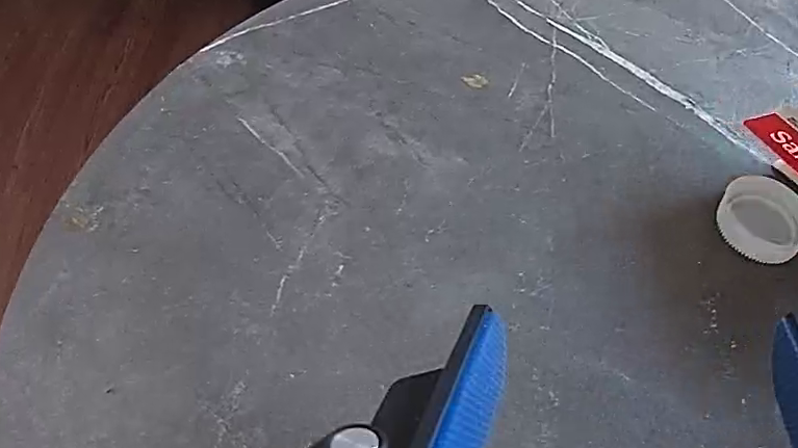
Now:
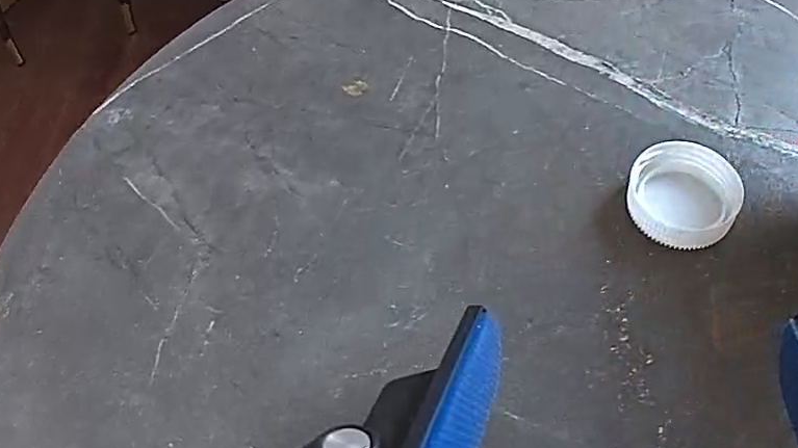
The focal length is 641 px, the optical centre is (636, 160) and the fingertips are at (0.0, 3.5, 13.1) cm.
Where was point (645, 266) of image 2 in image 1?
[729, 272]
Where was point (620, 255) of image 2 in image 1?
[708, 260]
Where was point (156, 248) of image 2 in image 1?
[278, 190]
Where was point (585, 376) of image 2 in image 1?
[683, 353]
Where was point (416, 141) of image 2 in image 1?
[534, 137]
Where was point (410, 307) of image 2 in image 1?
[536, 277]
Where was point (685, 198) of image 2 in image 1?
[764, 222]
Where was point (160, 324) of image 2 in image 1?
[283, 261]
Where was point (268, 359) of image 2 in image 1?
[401, 306]
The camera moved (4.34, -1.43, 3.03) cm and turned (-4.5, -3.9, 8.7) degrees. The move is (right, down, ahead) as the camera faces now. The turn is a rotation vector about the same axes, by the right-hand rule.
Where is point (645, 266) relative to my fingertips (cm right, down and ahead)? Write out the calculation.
Match in image 1: (729, 272)
Lens distortion: small
With the camera's turn undone = (729, 272) rotated by (4.5, 3.9, -8.7) degrees = (785, 203)
Parallax in x = 785 − 645 = 140 px
Pixels from centre = 785 − 636 = 149 px
Depth = (focal length × move right − pixels from centre × move ahead) ÷ parallax = (641 × 4.34 − 149 × 3.03) ÷ 140 = (2781.94 − 451.47) ÷ 140 = 2330.47 ÷ 140 = 16.6 cm
Right of the camera = (x − centre x) × depth ÷ focal length = (645 − 636) × 16.6 ÷ 641 = 0.2 cm
Down from the camera = (y − centre y) × depth ÷ focal length = (266 − 160) × 16.6 ÷ 641 = 2.7 cm
From the fingertips = (right, down, depth) − fingertips = (0.2, 2.7, 16.6) − (0.0, 3.5, 13.1) = (0.2, -0.8, 3.5) cm
Between the fingers? no
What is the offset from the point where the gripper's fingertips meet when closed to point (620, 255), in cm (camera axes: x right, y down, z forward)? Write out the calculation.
Match in image 1: (708, 260)
Lens distortion: small
With the camera's turn undone = (708, 260) rotated by (4.5, 3.9, -8.7) degrees = (762, 195)
Parallax in x = 762 − 620 = 142 px
Pixels from centre = 762 − 636 = 126 px
Depth = (focal length × move right − pixels from centre × move ahead) ÷ parallax = (641 × 4.34 − 126 × 3.03) ÷ 142 = (2781.94 − 381.78) ÷ 142 = 2400.16 ÷ 142 = 16.9 cm
Right of the camera = (x − centre x) × depth ÷ focal length = (620 − 636) × 16.9 ÷ 641 = -0.4 cm
Down from the camera = (y − centre y) × depth ÷ focal length = (255 − 160) × 16.9 ÷ 641 = 2.5 cm
From the fingertips = (right, down, depth) − fingertips = (-0.4, 2.5, 16.9) − (0.0, 3.5, 13.1) = (-0.4, -1.0, 3.8) cm
Between the fingers? no
